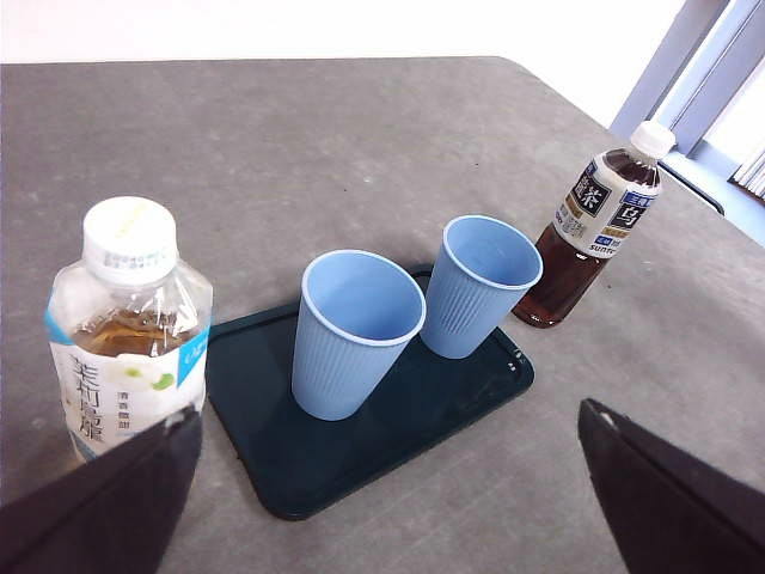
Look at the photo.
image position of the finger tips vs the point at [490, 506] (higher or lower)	higher
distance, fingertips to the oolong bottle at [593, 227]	39.4cm
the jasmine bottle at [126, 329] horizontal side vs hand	left
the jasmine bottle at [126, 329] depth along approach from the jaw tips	8.3cm
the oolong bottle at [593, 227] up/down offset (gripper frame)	down: 4.4cm
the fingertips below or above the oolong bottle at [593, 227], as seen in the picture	below
